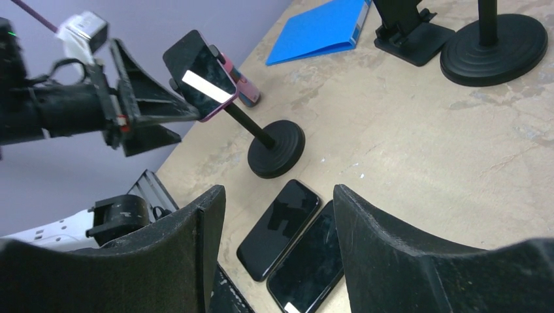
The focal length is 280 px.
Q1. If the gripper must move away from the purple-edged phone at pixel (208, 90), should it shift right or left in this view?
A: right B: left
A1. A

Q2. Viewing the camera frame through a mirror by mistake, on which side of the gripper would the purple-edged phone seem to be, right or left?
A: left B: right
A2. B

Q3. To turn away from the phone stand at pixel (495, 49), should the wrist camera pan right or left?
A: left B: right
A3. A

